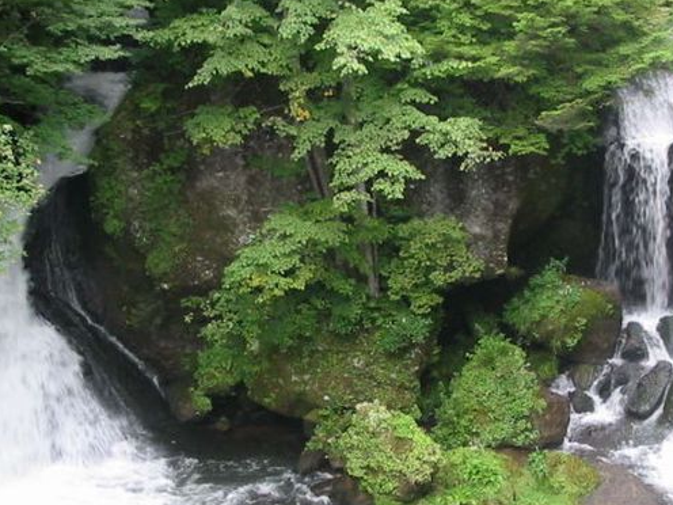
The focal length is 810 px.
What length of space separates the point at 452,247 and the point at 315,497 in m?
4.76

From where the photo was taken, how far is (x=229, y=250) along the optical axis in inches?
578

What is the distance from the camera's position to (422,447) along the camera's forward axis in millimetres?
12200

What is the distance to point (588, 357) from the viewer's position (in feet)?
49.0

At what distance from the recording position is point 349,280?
46.6 ft

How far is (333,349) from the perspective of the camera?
14.1 meters

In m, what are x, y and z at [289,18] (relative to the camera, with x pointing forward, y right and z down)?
(12.49, -0.67, -3.48)

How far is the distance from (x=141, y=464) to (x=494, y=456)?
5951 mm

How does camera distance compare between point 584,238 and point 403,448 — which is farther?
point 584,238

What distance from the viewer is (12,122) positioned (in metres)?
12.2

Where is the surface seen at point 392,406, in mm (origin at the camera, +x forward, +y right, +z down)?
(13562, 956, 2606)

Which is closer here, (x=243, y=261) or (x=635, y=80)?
(x=243, y=261)

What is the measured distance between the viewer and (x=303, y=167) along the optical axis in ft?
47.6

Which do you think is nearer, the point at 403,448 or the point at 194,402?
the point at 403,448

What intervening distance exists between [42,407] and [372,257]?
239 inches

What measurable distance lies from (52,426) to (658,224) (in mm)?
11845

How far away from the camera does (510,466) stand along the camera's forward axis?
12.4 metres

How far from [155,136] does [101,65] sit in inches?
99.1

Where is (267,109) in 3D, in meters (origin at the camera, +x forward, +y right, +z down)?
(14.27, -1.15, -2.43)

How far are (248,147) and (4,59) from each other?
13.4ft

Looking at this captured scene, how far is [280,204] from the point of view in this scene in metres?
14.6
